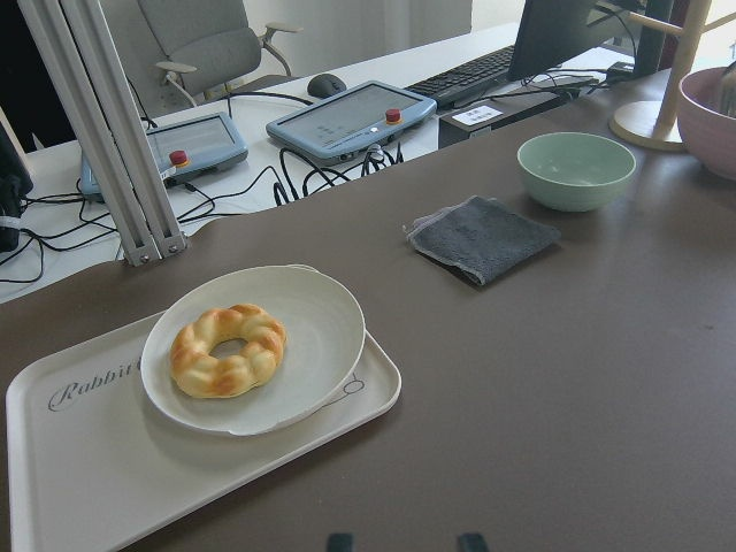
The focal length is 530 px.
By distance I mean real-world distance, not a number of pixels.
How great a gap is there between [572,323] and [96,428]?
0.431m

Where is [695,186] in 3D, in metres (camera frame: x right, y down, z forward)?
(0.407, -0.115, 0.665)

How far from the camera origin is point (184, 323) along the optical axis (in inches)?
20.29

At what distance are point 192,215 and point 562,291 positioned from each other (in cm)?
61.5

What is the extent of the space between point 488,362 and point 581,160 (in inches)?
13.93

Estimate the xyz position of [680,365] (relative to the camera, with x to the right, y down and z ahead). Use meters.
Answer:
(0.267, 0.074, 0.457)

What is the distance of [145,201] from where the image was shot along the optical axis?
581 mm

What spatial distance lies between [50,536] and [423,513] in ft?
0.874

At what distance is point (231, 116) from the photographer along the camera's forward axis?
1.193m

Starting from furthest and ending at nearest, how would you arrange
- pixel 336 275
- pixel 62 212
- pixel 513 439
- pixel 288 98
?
1. pixel 288 98
2. pixel 62 212
3. pixel 336 275
4. pixel 513 439

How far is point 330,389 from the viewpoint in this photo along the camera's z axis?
1.481 feet

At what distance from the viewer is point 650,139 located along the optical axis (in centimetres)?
74.8

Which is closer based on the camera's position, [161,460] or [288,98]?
[161,460]

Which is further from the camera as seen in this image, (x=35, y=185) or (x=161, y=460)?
(x=35, y=185)

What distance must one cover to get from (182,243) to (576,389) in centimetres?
45.2

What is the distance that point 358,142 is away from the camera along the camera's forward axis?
3.245 ft

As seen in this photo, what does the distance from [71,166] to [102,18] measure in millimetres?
687

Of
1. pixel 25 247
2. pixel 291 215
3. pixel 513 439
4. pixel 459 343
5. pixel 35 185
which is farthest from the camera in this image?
pixel 35 185

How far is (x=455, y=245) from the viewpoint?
1.948 feet

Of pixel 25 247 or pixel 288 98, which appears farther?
pixel 288 98

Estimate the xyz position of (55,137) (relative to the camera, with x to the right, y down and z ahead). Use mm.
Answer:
(-791, -359, 1349)

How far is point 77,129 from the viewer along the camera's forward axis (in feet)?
1.673

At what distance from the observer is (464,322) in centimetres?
51.4
